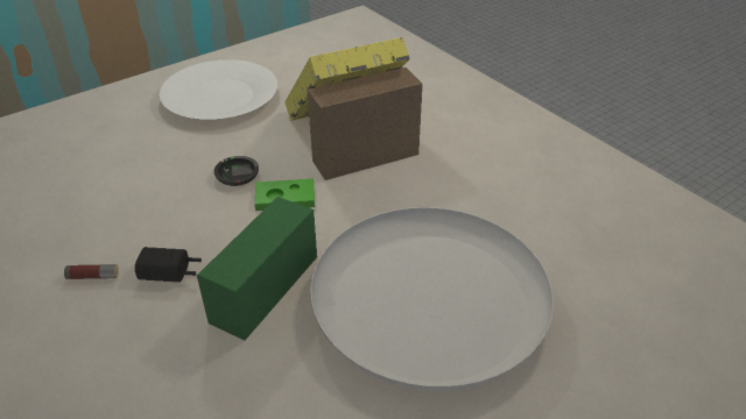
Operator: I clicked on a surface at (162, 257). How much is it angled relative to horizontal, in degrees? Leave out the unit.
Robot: 1
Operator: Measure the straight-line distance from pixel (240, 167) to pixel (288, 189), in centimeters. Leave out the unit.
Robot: 8
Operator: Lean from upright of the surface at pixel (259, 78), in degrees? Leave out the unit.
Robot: 69
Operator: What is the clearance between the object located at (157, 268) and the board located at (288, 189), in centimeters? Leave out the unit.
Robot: 10
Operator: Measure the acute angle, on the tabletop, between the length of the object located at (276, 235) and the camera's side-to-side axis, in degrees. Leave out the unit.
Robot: 61
